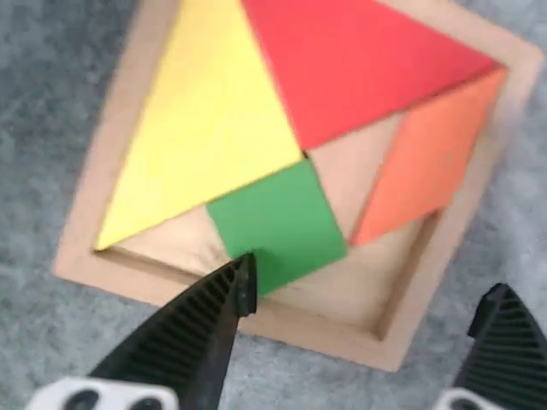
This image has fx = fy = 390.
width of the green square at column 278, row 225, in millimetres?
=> Maybe 39 millimetres.
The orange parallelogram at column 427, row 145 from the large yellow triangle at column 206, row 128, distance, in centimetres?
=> Just about 8 centimetres.
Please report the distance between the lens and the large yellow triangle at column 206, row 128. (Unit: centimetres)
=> It's roughly 13 centimetres from the lens.
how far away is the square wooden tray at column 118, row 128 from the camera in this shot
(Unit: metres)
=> About 0.12 metres from the camera.
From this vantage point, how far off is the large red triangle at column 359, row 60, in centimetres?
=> Roughly 13 centimetres.
